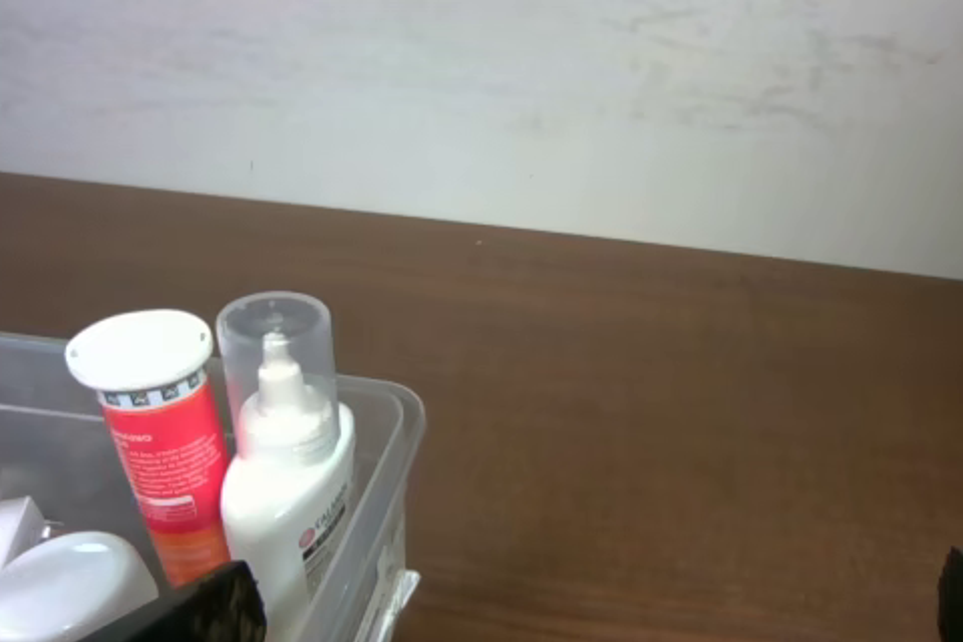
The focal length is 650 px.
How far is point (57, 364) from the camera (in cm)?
24.4
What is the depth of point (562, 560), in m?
0.306
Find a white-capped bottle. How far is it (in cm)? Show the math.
Pixel: (287, 482)
Opposite edges: (223, 485), (351, 484)
Size in pixels = sqrt((351 - 223)^2 + (485 - 484)^2) = 128 px
True size ≈ 3.8 cm
Distance from the camera = focal length * true size / size in pixels = 650 * 3.8 / 128 = 19.3 cm
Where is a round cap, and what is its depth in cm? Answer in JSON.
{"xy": [141, 350], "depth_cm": 17.6}
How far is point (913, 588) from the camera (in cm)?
30.8
